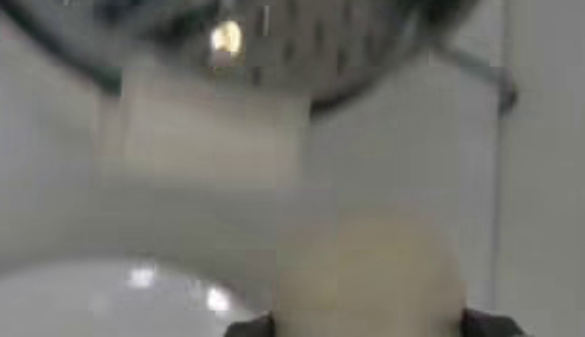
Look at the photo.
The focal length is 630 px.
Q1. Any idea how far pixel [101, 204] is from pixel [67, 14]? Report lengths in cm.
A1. My estimate is 17.1 cm.

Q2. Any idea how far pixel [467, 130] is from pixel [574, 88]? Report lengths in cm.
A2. My estimate is 9.8 cm.

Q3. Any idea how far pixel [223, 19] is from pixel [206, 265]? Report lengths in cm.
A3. My estimate is 19.5 cm.

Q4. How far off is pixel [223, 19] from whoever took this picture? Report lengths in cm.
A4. Its depth is about 34.8 cm.

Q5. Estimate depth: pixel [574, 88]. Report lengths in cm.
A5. Its depth is about 51.2 cm.

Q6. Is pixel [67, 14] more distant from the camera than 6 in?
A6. yes

